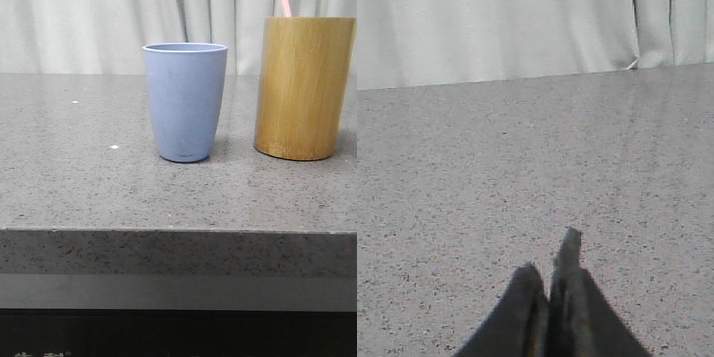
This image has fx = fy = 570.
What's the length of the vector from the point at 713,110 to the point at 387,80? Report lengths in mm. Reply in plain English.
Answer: It's about 441 millimeters.
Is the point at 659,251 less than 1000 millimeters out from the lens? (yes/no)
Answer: yes
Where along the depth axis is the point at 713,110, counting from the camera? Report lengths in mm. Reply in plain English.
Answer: I'd say 699 millimeters.
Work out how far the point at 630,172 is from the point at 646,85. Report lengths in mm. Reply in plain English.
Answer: Roughly 258 millimeters.
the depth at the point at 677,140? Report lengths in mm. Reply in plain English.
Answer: It's 625 millimeters away.
